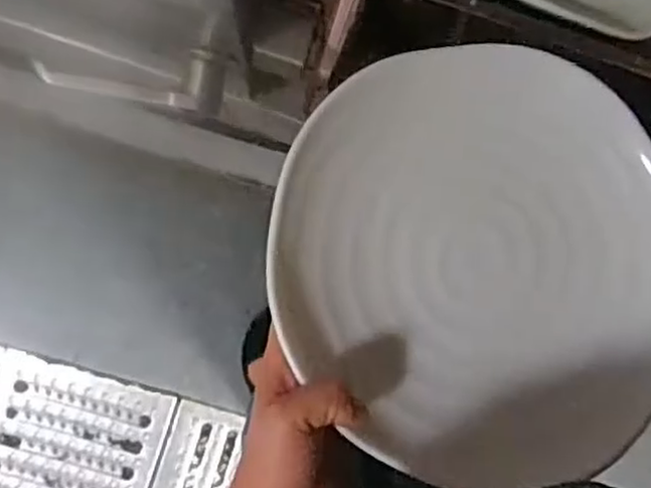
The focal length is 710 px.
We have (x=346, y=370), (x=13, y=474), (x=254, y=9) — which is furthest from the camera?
(x=13, y=474)

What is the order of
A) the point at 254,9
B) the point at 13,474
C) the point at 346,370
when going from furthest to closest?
the point at 13,474, the point at 254,9, the point at 346,370

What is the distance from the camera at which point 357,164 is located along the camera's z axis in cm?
41.6

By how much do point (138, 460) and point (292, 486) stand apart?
972 millimetres

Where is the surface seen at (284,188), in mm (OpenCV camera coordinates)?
(-23, -31, 396)

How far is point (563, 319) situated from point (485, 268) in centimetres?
5.5

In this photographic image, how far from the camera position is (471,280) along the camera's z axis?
0.43 meters

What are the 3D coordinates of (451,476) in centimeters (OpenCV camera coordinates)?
(6.8, 12.5, 39.4)

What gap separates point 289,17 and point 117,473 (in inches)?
36.38

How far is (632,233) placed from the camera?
0.42 metres

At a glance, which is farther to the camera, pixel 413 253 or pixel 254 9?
pixel 254 9

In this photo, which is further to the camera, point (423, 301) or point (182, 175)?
point (182, 175)

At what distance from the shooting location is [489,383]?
16.38 inches

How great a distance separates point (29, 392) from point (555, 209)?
1052 millimetres

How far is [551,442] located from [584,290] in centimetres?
9.1

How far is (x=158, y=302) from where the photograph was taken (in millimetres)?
1301

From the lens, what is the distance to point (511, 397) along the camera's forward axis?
41.5 cm

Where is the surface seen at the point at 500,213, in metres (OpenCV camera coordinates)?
(0.108, -0.019, 0.435)

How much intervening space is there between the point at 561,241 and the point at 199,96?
1.220 ft

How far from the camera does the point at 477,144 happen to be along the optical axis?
1.421 ft

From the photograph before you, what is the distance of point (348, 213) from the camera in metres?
0.41

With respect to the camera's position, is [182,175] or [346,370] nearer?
[346,370]

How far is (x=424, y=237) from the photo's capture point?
426 millimetres
